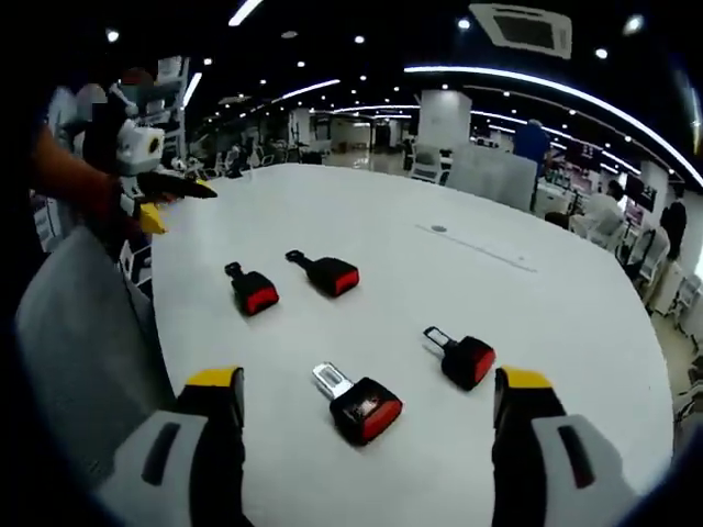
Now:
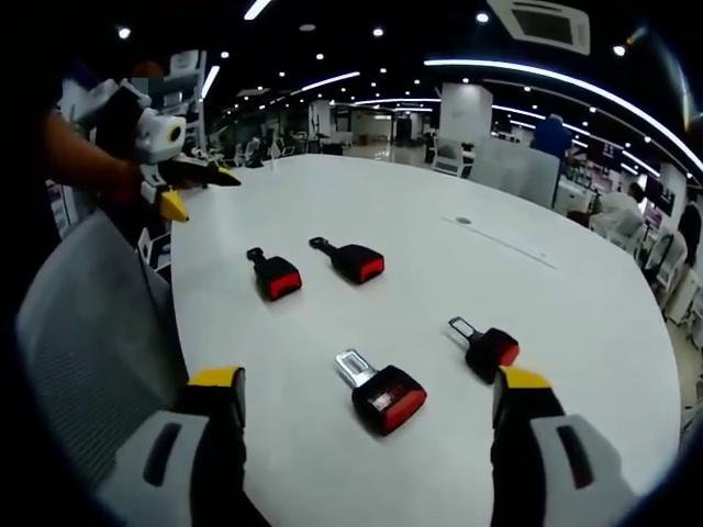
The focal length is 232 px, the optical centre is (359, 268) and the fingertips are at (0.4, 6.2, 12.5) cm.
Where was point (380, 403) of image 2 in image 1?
[357, 414]
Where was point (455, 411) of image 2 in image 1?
[433, 418]
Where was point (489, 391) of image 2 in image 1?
[466, 397]
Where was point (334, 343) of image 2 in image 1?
[311, 356]
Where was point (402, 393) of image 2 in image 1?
[378, 404]
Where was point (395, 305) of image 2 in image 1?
[371, 317]
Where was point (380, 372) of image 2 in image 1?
[356, 384]
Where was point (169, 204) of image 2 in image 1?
[147, 217]
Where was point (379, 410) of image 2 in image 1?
[356, 420]
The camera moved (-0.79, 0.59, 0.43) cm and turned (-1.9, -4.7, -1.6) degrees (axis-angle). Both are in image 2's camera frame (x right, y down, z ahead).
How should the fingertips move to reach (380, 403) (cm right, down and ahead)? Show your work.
Same point in image 1: (357, 414)
Lens distortion: too large to triangulate
Depth by eye: about 14.8 cm
Right of the camera: about 1.5 cm
Down from the camera: about 9.8 cm
Offset = (right, down, depth) - fingertips = (1.5, 9.8, 14.8) - (0.4, 6.2, 12.5) = (1.1, 3.6, 2.3) cm
Is that point where the fingertips would close? no
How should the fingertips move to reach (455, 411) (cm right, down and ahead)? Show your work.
Same point in image 1: (433, 418)
Lens distortion: too large to triangulate
Depth by eye: about 16.2 cm
Right of the camera: about 8.4 cm
Down from the camera: about 12.5 cm
Offset = (right, down, depth) - fingertips = (8.4, 12.5, 16.2) - (0.4, 6.2, 12.5) = (8.0, 6.3, 3.7) cm
Is that point where the fingertips would close? no
